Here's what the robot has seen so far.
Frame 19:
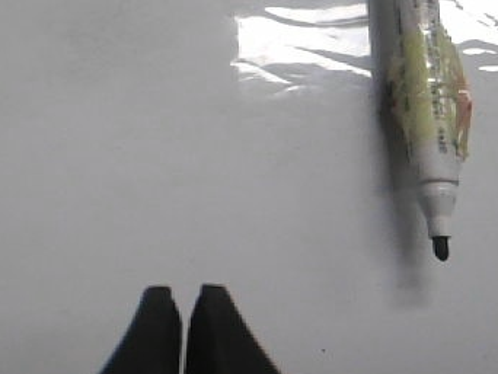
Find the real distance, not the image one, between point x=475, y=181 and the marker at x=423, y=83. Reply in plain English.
They're about 46 millimetres apart.
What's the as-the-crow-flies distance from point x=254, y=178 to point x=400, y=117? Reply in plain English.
57 millimetres
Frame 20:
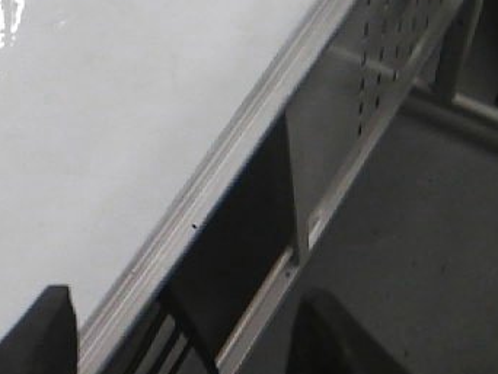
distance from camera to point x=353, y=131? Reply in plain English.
Estimated at 742 millimetres.
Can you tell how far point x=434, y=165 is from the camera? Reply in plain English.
Close to 1270 millimetres.
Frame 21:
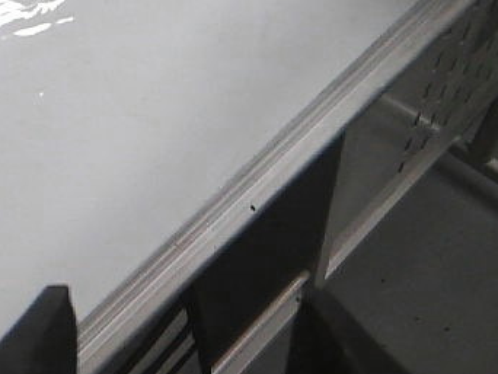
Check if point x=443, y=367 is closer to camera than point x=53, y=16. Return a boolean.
false
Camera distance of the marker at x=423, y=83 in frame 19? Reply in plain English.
I'd estimate 257 millimetres.
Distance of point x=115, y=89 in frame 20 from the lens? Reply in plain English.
Its depth is about 307 millimetres.
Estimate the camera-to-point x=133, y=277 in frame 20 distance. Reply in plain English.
Its depth is about 317 millimetres.
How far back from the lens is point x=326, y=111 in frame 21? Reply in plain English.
Its depth is about 311 millimetres.
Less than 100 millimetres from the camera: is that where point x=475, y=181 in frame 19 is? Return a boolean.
false
